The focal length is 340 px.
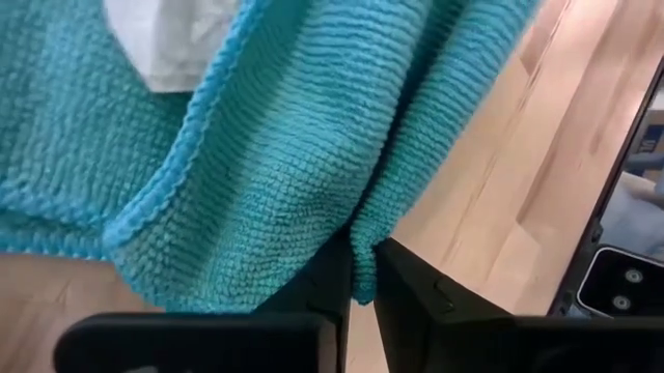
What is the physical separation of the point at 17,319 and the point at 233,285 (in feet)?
0.143

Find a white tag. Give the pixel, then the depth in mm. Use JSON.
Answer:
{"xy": [171, 42], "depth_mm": 72}

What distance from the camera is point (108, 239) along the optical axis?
0.073 meters

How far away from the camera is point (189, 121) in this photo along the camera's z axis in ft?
0.249

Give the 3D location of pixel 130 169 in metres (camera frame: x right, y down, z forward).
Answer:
(-0.047, -0.005, 0.076)

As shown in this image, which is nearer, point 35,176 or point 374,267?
point 35,176

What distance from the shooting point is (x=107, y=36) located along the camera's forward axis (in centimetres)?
6.8

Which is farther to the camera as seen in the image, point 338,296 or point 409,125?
point 409,125

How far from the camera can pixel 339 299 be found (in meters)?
0.064

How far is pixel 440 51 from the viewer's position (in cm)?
9.5

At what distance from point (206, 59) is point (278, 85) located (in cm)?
1.8

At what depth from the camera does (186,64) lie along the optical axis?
0.244ft

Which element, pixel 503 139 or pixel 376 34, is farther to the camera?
pixel 503 139

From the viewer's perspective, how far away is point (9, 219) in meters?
0.065

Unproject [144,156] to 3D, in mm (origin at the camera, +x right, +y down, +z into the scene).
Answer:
(-44, -8, 77)

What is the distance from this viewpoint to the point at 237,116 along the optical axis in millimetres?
82

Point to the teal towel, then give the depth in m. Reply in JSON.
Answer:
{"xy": [281, 155], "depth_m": 0.086}

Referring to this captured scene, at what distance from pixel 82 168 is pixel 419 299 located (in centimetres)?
7.5

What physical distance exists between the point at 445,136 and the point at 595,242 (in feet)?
0.741
